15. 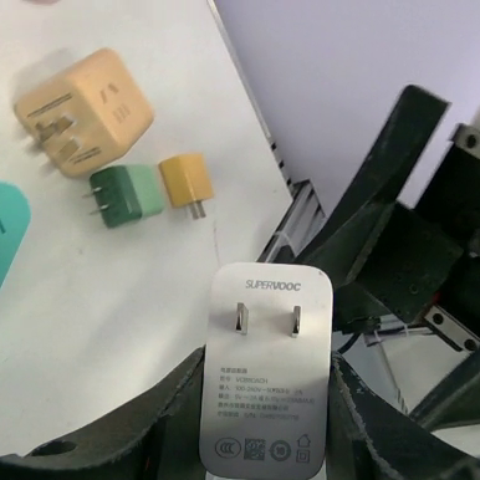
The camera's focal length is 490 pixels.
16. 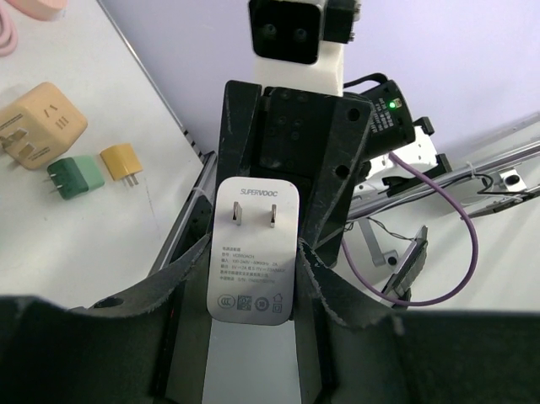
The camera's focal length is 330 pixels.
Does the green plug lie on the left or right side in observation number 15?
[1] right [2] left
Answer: [2] left
